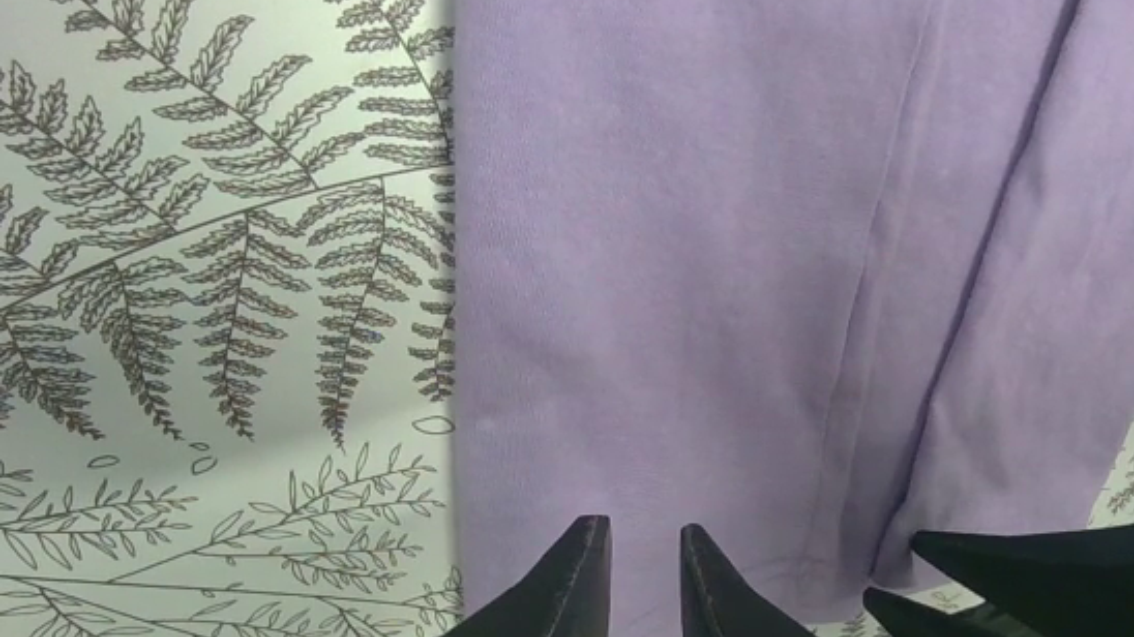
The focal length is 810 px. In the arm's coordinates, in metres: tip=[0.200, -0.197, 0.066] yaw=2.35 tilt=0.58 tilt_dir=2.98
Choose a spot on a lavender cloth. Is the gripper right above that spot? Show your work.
Lavender cloth: pixel (839, 218)
Where the gripper would land: (536, 412)
Error right in the picture ≈ 0.081 m
Error up in the picture ≈ 0.035 m
Picture right, in the arm's axes = (cos(yaw), sin(yaw)) = (cos(2.35), sin(2.35)) = (-0.703, 0.711)
Picture up, in the arm's axes = (-sin(yaw), cos(yaw)) = (-0.711, -0.703)
Move = error right × picture right + error up × picture up = 0.081 × (-0.703, 0.711) + 0.035 × (-0.711, -0.703) = (-0.082, 0.033) m
Goal = tip + move = (0.200, -0.197) + (-0.082, 0.033) = (0.118, -0.164) m
Distance to move = √((-0.082)² + 0.033²) = 0.088 m
Lined up (within 0.02 m)? 0.088 ≥ 0.02, so no
